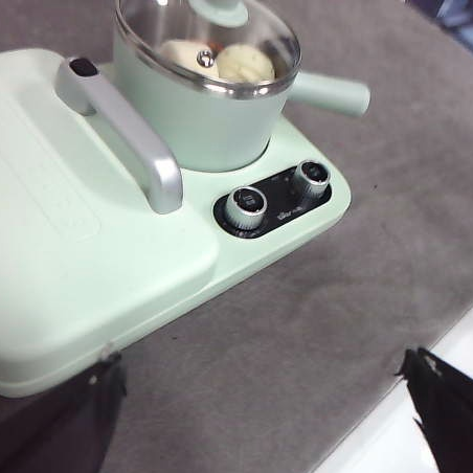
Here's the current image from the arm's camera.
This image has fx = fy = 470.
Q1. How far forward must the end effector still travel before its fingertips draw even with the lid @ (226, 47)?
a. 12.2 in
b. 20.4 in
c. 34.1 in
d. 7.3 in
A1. a

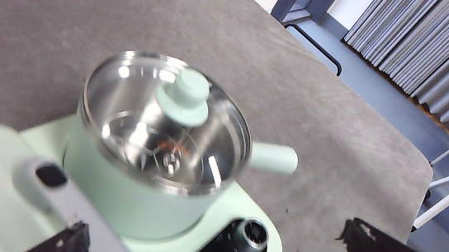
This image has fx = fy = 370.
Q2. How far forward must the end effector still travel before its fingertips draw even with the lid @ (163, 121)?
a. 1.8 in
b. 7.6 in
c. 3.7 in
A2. b

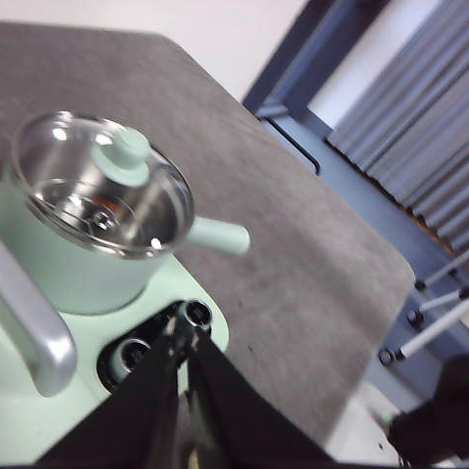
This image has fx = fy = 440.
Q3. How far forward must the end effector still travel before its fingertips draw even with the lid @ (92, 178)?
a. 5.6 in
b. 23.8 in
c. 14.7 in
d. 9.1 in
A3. d

